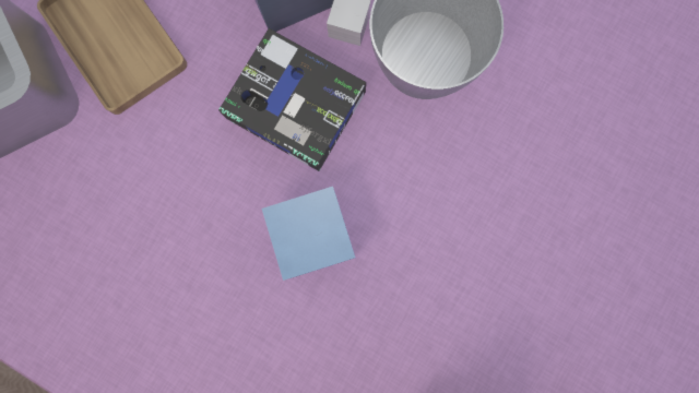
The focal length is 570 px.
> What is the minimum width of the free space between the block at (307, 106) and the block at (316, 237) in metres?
0.018
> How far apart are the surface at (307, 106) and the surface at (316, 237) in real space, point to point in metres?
0.086
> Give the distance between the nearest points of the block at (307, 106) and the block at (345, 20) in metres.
0.021
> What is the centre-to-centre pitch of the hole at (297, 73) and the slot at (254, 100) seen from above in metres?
0.032
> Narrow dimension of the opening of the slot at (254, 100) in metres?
0.009
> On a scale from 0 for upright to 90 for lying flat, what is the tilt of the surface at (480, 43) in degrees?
12
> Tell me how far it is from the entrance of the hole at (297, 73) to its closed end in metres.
0.006
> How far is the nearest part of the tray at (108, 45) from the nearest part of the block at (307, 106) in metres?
0.042
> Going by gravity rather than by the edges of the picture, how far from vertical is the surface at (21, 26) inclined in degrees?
0
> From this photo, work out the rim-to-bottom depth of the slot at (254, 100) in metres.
0.016
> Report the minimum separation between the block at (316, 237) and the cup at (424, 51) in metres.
0.073
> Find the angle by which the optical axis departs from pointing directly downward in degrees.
6
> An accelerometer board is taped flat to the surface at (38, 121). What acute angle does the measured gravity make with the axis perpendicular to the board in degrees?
90
